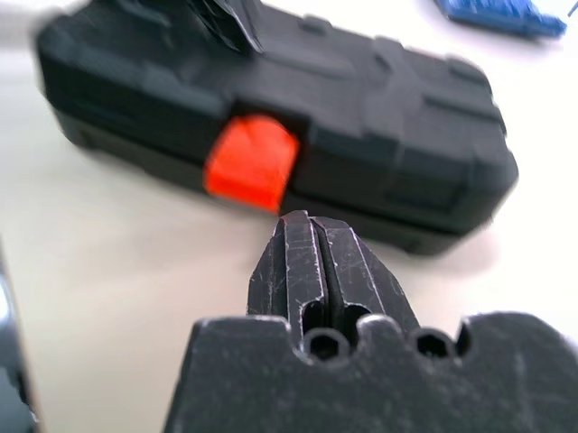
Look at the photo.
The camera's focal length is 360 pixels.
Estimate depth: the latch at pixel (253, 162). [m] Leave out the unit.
0.141
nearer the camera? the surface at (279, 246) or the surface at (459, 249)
surface at (279, 246)
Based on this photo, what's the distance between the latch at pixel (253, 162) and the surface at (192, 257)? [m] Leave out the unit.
0.059
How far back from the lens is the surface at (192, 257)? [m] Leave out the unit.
0.169
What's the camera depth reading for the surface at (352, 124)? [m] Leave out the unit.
0.159
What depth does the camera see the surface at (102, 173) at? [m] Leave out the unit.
0.190
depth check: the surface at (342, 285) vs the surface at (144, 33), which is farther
surface at (144, 33)
